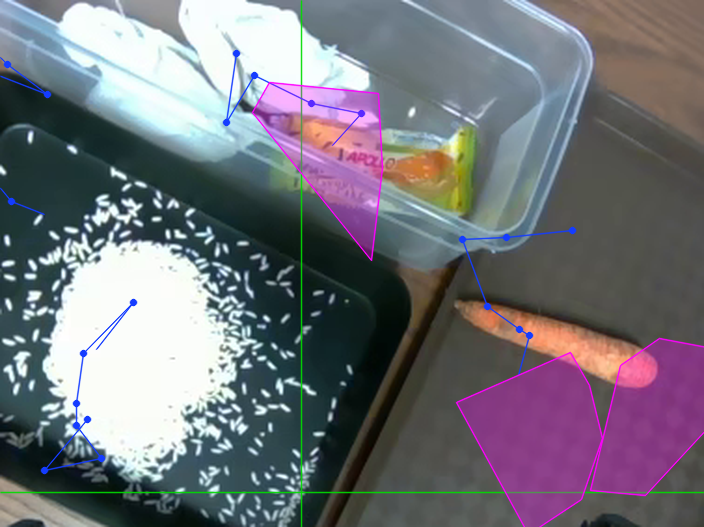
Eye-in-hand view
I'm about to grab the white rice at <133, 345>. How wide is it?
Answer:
9.9 centimeters
